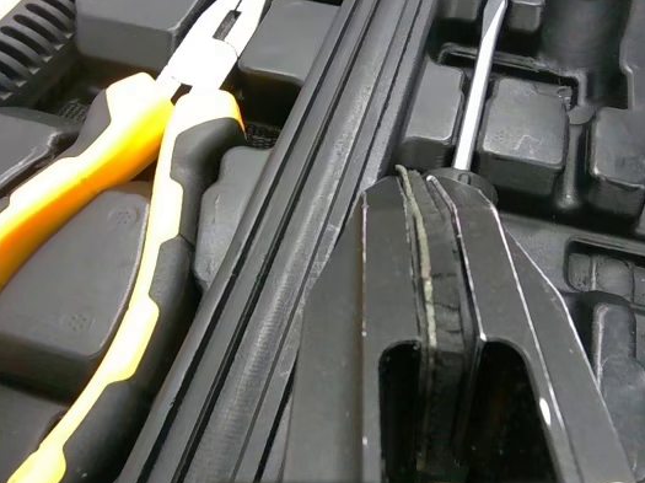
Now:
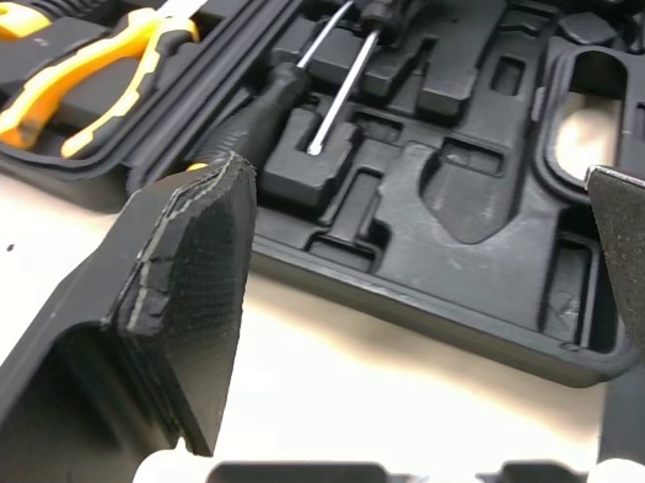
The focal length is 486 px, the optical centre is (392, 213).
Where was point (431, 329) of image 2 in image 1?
out of view
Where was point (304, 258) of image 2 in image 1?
out of view
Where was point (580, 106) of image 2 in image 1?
out of view
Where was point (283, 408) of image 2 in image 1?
out of view
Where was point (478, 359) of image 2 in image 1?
out of view
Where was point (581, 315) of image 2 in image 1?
out of view
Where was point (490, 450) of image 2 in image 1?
out of view
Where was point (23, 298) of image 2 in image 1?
out of view
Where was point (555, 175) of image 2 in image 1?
out of view
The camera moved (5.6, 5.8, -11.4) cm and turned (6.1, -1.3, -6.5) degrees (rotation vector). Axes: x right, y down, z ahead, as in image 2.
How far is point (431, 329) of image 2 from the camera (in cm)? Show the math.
In image 1: out of view, so can't triangulate
Depth by eye: about 17.5 cm
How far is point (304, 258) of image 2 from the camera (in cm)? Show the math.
In image 1: out of view, so can't triangulate
Depth by eye: about 17.4 cm
